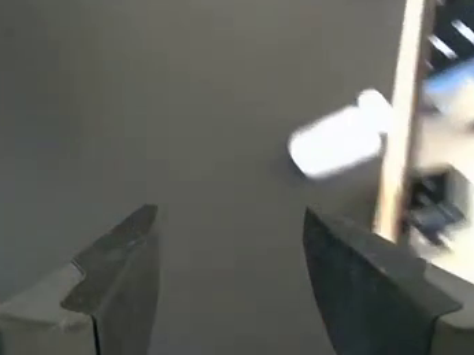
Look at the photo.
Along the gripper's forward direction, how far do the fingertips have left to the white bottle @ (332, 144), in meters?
Approx. 0.209 meters.
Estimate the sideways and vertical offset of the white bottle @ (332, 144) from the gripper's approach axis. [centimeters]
Right by 9.0 centimeters / down by 5.4 centimeters.
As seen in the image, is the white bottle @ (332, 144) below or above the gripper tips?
Above.
